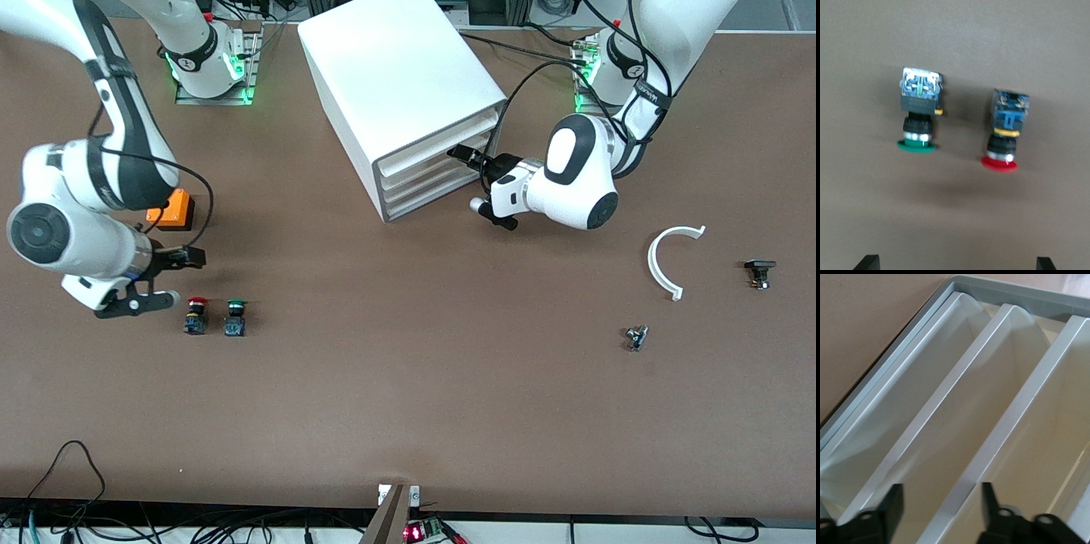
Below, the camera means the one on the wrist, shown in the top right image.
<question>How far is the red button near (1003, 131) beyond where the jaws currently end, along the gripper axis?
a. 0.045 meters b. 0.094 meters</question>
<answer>b. 0.094 meters</answer>
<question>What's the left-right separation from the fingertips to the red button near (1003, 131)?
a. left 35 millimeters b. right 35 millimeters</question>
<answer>b. right 35 millimeters</answer>
